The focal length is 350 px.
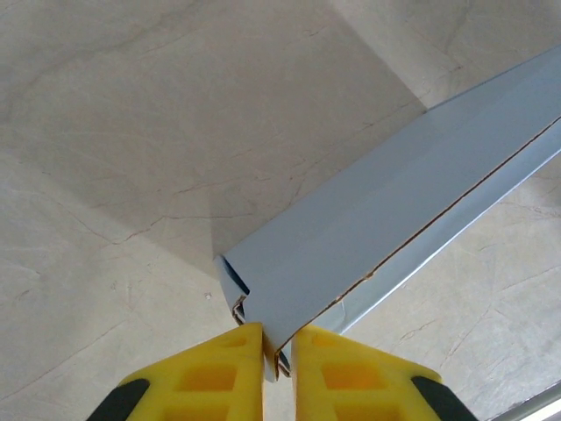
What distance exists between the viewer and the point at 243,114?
242 mm

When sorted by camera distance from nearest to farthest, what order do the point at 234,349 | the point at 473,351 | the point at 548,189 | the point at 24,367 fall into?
the point at 234,349, the point at 24,367, the point at 473,351, the point at 548,189

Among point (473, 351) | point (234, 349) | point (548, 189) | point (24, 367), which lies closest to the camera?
point (234, 349)

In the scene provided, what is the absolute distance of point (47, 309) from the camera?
212mm

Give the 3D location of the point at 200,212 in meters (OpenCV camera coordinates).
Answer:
(-0.051, 0.001, 0.234)

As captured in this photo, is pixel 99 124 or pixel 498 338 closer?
pixel 99 124

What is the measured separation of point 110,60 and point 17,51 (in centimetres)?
5.5

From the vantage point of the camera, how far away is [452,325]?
270mm

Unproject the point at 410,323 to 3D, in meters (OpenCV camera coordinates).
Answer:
(0.104, 0.085, 0.262)

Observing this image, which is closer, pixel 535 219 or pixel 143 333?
pixel 143 333

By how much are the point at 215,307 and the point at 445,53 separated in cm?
26.9

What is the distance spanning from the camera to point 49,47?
0.716 feet

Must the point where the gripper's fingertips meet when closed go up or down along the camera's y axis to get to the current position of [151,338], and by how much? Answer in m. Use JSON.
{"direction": "down", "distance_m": 0.048}

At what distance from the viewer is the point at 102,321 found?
0.714 feet

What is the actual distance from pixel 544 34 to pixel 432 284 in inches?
9.62

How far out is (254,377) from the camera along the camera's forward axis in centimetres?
6.4

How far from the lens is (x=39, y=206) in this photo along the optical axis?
213mm

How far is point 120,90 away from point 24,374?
18.7 cm

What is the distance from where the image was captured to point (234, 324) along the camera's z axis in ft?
0.771

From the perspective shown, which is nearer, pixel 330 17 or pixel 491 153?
pixel 491 153

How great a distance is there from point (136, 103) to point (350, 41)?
0.164 m

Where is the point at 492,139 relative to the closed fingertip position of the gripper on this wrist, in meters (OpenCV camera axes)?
(0.082, -0.063, 0.038)

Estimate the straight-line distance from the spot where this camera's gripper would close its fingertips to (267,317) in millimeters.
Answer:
13

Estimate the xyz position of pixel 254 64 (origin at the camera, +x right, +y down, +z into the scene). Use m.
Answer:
(-0.015, -0.105, 0.246)

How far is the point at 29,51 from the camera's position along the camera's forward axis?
21.6 centimetres

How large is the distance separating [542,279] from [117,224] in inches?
13.37

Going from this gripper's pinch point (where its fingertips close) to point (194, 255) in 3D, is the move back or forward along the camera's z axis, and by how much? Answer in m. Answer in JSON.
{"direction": "forward", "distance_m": 0.139}
